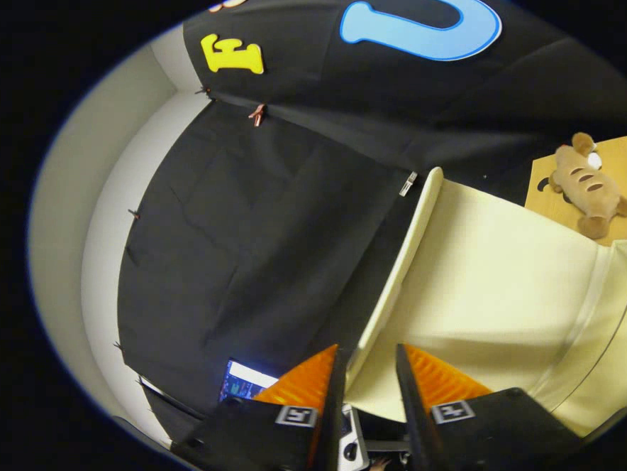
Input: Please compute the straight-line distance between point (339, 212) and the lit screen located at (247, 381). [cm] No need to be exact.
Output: approximately 79 cm
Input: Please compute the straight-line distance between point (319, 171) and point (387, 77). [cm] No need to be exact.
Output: approximately 47 cm
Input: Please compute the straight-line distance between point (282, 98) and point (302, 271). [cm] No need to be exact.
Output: approximately 77 cm
